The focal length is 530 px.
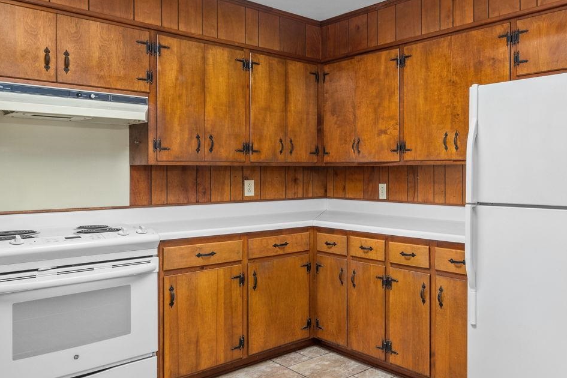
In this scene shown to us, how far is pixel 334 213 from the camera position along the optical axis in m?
4.33

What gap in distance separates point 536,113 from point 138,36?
7.93 feet

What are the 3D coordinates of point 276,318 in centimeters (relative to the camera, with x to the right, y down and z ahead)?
(-1, 88, 372)

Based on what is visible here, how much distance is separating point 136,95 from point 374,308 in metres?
1.96

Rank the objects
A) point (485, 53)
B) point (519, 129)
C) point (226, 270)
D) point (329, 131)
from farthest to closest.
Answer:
point (329, 131), point (226, 270), point (485, 53), point (519, 129)

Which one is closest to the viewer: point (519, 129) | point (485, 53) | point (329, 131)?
point (519, 129)

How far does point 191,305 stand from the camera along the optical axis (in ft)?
11.0

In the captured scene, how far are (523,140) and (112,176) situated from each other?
255 cm

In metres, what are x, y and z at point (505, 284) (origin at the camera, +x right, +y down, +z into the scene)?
(1.00, 0.43, 2.22)

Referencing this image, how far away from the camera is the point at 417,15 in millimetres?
3362

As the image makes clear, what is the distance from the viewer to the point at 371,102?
12.2ft

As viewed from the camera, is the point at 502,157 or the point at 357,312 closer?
the point at 502,157

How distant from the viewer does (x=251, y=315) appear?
360 centimetres

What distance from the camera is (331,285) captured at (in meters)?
3.76

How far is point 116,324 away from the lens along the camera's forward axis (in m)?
3.08

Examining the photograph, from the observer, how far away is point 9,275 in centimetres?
277

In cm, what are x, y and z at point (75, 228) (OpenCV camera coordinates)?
(-114, 23, 341)

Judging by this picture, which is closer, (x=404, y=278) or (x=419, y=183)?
(x=404, y=278)

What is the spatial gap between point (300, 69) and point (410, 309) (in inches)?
79.8

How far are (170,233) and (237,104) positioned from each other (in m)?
1.01

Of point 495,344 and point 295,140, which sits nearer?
point 495,344

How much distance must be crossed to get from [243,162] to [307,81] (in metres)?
0.88

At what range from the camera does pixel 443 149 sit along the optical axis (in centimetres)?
317
